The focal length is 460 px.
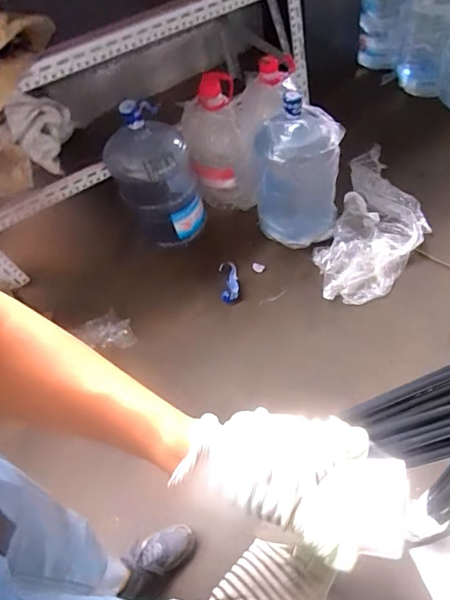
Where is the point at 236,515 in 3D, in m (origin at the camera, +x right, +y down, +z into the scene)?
(0.044, 0.583, 1.173)

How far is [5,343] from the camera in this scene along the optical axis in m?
0.321

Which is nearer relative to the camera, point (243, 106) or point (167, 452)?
point (167, 452)

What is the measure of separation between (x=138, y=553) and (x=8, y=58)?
4.317 feet

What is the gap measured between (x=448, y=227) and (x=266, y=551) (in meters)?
1.675

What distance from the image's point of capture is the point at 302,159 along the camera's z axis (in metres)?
1.466

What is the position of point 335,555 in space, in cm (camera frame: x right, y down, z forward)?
(7.2, 16.5, 26.4)

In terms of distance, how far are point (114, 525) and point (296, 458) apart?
112.1 cm

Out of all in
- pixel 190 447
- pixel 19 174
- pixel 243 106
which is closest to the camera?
pixel 190 447

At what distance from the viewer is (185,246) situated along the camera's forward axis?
5.834 ft

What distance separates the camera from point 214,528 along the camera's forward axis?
3.828 feet

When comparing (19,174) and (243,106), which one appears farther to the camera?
(243,106)

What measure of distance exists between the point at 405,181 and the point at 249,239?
2.391ft

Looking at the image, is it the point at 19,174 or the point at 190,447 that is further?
the point at 19,174

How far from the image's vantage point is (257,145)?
5.118ft

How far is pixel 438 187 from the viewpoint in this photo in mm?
1810

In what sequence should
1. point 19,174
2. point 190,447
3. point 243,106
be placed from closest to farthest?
point 190,447 → point 19,174 → point 243,106

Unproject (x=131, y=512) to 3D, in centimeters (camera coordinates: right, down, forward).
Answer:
(-23.7, 59.7, 126.6)

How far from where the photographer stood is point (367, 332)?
58.84 inches

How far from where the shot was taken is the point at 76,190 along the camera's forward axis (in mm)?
1748

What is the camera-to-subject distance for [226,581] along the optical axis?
332 mm

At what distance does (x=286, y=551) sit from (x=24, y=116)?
1532 millimetres

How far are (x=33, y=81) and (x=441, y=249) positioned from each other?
56.36 inches
